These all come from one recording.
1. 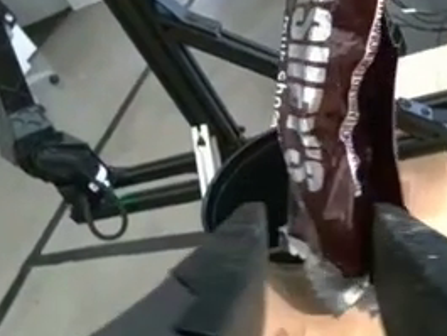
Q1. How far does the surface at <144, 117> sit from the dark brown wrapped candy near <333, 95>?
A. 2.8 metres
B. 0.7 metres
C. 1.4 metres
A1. A. 2.8 metres

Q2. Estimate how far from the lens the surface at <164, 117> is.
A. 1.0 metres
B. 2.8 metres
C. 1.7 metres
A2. B. 2.8 metres

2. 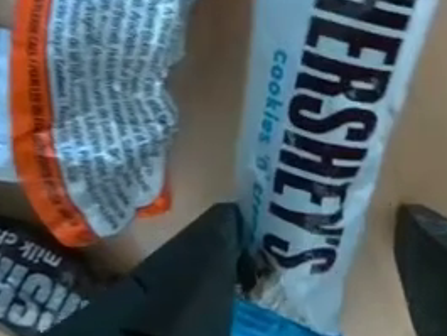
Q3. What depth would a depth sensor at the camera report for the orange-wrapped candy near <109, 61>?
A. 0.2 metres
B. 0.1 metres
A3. B. 0.1 metres

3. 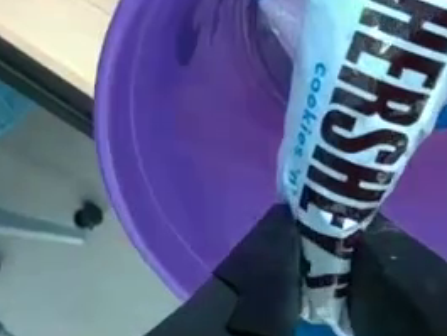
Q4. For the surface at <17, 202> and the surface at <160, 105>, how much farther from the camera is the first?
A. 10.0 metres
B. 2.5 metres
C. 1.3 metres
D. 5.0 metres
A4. C. 1.3 metres

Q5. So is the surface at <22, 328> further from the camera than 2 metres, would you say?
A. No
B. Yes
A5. A. No

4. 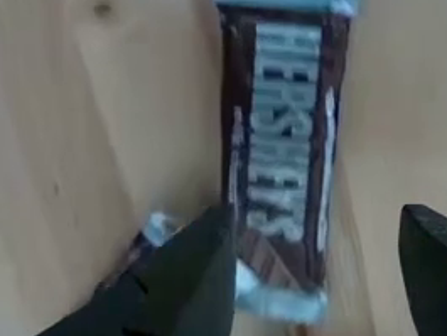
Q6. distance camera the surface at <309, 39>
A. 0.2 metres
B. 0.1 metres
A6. B. 0.1 metres

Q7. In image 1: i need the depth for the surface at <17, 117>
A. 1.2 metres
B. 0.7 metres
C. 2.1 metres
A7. B. 0.7 metres

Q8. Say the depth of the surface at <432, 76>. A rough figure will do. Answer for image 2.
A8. 0.1 metres

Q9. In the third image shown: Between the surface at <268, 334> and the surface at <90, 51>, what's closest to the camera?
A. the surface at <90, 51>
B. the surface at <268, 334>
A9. B. the surface at <268, 334>

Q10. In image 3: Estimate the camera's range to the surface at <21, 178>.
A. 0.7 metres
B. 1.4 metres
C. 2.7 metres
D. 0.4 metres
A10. B. 1.4 metres

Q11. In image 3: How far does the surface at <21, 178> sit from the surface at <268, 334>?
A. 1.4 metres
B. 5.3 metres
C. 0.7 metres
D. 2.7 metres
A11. A. 1.4 metres

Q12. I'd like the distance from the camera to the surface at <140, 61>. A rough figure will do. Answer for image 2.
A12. 0.1 metres

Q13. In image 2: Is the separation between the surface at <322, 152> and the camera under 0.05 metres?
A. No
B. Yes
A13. A. No

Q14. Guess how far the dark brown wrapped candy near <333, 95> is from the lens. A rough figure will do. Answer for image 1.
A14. 0.1 metres

